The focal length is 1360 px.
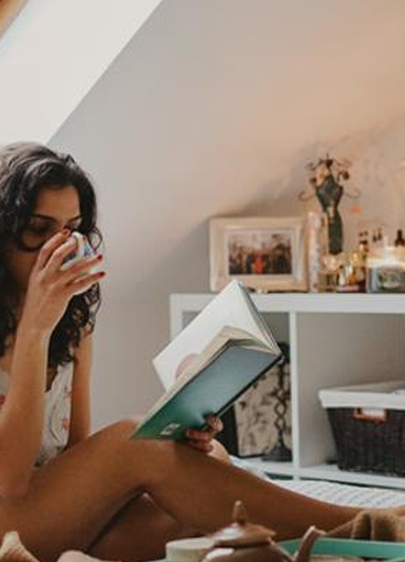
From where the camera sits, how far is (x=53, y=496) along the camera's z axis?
6.65 ft

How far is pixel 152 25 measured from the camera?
117 inches

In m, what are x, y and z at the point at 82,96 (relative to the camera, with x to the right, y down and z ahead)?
(-0.28, -0.42, 3.11)

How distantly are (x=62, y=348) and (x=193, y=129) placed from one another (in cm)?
126

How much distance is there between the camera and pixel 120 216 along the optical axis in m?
3.58

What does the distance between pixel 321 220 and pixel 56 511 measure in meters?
1.87

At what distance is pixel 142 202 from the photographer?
11.8 feet

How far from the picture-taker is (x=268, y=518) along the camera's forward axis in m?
2.01

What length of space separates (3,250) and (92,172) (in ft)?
4.12

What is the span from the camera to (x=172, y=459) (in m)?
2.03

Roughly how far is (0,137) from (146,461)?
1469 mm

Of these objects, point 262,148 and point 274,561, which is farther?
point 262,148

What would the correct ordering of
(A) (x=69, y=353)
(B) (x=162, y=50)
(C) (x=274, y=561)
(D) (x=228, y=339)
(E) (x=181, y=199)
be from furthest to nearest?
(E) (x=181, y=199) > (B) (x=162, y=50) > (A) (x=69, y=353) > (D) (x=228, y=339) > (C) (x=274, y=561)

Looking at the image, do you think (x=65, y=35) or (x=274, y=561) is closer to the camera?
(x=274, y=561)

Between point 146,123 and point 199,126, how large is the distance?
18cm

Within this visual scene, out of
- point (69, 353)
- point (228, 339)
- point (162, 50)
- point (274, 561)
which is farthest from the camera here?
point (162, 50)

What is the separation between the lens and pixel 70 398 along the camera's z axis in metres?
2.32

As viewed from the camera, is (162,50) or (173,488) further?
(162,50)

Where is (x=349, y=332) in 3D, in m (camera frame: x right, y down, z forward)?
(0.40, 0.14, 3.76)

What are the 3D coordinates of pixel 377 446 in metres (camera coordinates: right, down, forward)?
(0.44, 0.42, 3.47)

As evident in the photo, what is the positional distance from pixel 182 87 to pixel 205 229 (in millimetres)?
695

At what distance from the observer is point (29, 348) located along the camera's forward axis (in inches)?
78.9

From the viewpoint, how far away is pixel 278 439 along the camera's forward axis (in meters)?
3.76
